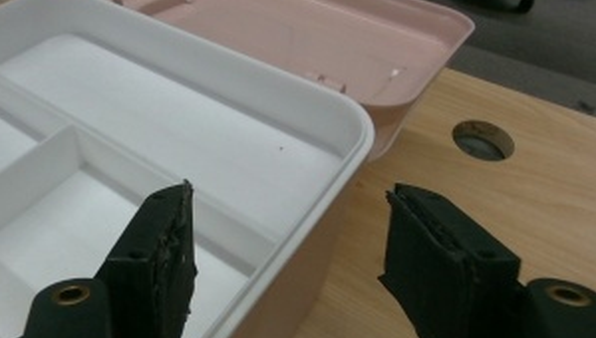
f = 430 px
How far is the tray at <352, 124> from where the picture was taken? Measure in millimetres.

185

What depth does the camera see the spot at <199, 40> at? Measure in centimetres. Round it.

21

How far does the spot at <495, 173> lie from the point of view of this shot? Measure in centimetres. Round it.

35

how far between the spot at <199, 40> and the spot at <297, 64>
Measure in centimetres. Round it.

7

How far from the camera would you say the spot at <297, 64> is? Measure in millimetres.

268

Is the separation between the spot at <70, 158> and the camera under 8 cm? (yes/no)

No

